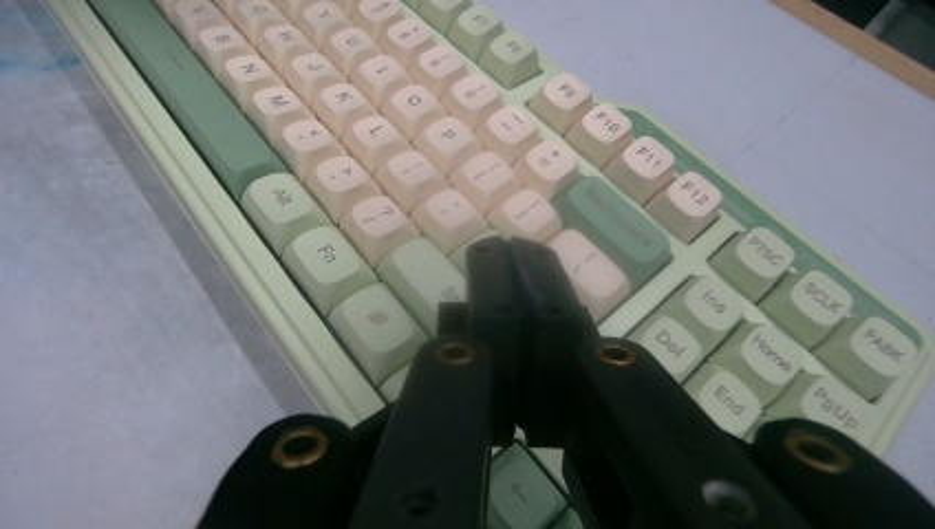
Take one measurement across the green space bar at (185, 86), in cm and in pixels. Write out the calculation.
Actual size: about 1.7 cm
Edges: (164, 103), (207, 71)
Apparent size = sqrt((207 - 164)^2 + (103 - 71)^2) = 54 px
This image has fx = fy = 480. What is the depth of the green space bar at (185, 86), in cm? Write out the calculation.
Distance from the camera = focal length * actual size / apparent size = 480 * 1.7 / 54 = 15.1 cm
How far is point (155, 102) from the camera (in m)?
0.158
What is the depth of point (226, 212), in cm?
14.0
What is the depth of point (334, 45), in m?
0.174
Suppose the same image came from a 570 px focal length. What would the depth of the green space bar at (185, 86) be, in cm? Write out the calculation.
Distance from the camera = focal length * actual size / apparent size = 570 * 1.7 / 54 = 17.9 cm
